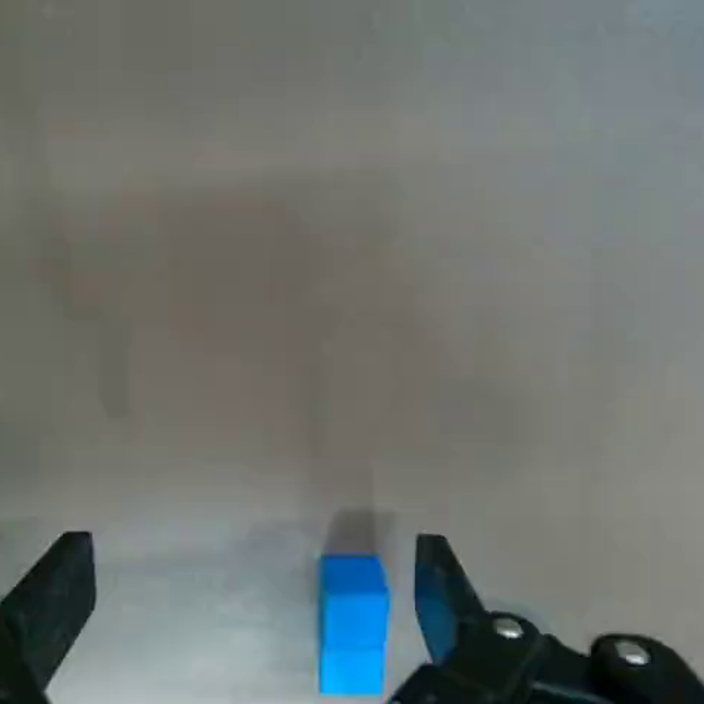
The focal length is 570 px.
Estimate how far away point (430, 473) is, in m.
0.176
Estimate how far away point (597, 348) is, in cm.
16.5
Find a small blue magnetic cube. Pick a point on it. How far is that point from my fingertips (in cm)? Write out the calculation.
Where the fingertips would meet: at (258, 544), depth ≈ 15.6 cm
Small blue magnetic cube: at (352, 590), depth ≈ 16.8 cm
Ahead = object depth − fingertip depth = 16.8 − 15.6 = 1.2 cm
Right of the fingertips ≈ 2.7 cm
Down from the fingertips ≈ 1.7 cm
Straight-line distance = √(ahead² + right² + down²) = √(1.2² + 2.7² + 1.7²) = 3.4 cm
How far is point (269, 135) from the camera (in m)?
0.147
